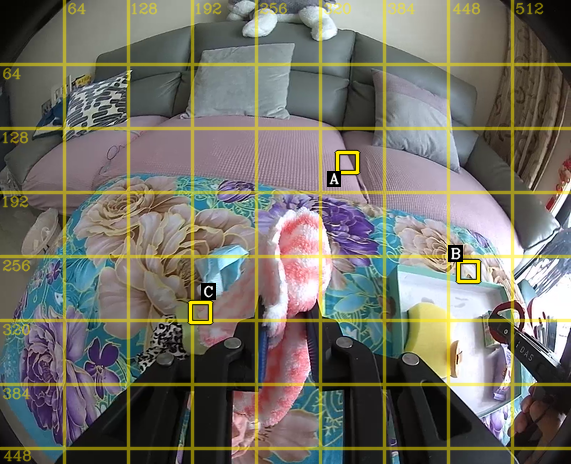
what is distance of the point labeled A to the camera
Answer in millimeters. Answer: 588
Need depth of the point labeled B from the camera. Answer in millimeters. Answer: 325
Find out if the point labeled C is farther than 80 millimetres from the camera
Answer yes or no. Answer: Yes
